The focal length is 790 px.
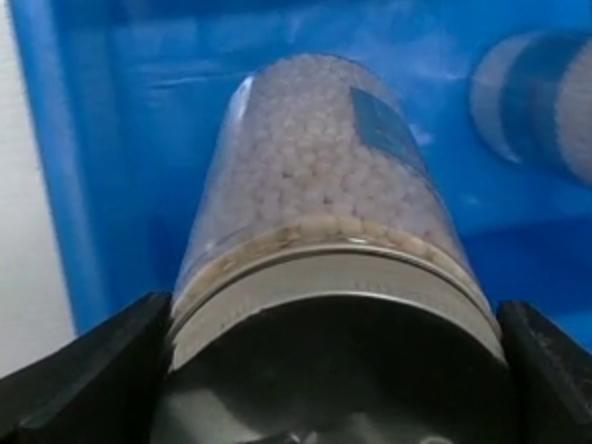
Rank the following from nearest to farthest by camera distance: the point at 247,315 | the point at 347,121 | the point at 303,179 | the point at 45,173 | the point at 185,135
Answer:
1. the point at 247,315
2. the point at 303,179
3. the point at 347,121
4. the point at 45,173
5. the point at 185,135

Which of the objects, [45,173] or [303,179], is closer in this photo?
[303,179]

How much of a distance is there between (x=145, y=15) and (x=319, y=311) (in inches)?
9.35

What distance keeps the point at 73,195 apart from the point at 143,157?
0.105 meters

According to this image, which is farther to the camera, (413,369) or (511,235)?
(511,235)

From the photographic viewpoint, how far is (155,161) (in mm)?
327

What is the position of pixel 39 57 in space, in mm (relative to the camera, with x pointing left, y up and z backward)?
(68, 44, -215)

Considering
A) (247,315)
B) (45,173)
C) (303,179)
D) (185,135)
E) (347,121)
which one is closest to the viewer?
(247,315)

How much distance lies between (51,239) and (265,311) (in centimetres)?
24.4

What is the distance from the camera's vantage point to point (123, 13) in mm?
314

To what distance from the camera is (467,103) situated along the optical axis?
33.9 cm

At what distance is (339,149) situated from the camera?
16.1cm

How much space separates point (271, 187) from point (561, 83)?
0.145 m

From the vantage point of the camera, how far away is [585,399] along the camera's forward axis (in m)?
0.091

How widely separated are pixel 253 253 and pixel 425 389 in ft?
0.110

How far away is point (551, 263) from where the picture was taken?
29.6 cm

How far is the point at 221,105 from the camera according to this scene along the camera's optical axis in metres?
0.327

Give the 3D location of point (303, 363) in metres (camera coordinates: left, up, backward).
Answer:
(-0.001, -0.019, -0.109)

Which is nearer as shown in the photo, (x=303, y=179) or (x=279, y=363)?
(x=279, y=363)

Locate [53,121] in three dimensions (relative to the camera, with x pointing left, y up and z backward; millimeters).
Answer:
(65, 27, -218)

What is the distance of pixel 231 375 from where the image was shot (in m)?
0.110

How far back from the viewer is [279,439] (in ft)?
0.367
